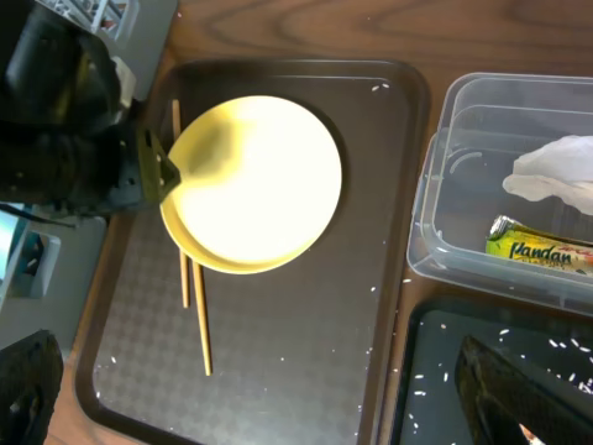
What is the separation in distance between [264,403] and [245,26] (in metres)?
0.413

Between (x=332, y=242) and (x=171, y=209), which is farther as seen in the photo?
(x=171, y=209)

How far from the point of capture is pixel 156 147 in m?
0.321

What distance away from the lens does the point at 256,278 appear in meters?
0.389

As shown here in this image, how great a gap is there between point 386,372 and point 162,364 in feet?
0.694

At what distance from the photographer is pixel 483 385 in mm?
84

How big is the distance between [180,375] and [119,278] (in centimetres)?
12.5

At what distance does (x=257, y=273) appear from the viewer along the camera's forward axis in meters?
0.390

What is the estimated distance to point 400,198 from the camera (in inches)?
14.99

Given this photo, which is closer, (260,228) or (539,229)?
(539,229)

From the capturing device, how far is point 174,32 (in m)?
0.493

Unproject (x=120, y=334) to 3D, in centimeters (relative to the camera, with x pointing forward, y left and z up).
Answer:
(40.3, 18.5, -11.7)

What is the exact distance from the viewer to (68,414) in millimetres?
393

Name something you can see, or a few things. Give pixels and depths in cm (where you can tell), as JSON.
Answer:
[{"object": "clear plastic tub", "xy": [441, 186]}, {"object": "green-and-yellow wrapper", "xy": [567, 252], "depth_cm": 33.2}, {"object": "crumpled white napkin", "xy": [584, 179], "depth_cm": 32.6}]

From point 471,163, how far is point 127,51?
1.237ft

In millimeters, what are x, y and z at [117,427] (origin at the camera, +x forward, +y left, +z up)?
(377, 176, -202)

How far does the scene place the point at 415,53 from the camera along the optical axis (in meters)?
0.418

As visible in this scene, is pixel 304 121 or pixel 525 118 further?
pixel 304 121
